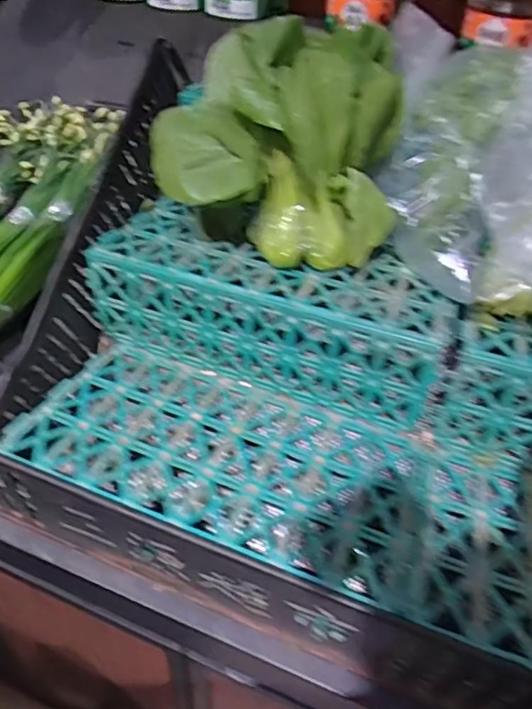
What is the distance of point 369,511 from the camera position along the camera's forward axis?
0.46m

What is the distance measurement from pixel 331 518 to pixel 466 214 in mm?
324

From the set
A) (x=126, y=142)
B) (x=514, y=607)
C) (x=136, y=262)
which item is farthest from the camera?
(x=126, y=142)

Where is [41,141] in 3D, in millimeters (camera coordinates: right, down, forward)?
(-313, -298, 735)

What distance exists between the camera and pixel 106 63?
0.83 m

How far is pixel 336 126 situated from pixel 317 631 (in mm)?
439

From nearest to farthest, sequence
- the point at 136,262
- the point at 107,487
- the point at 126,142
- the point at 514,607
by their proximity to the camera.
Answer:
the point at 514,607
the point at 107,487
the point at 136,262
the point at 126,142

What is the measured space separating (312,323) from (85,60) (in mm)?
651

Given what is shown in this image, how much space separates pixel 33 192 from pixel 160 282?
11.94 inches

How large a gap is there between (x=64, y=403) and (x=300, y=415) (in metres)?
0.24

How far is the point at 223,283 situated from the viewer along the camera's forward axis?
51.9cm

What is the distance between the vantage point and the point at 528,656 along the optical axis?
1.184 feet

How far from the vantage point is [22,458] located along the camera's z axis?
462mm

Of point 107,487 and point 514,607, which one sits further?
point 107,487

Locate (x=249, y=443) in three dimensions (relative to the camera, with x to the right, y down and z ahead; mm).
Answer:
(-17, 88, 524)

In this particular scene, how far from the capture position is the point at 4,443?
478 mm

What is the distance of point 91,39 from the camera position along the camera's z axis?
86.3 centimetres

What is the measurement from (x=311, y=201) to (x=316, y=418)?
221mm

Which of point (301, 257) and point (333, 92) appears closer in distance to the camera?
point (333, 92)

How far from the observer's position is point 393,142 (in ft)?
1.69

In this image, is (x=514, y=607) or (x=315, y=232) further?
(x=315, y=232)

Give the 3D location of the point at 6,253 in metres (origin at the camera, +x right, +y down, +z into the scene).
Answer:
(-0.310, -0.121, 0.629)

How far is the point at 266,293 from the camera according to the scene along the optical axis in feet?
1.69
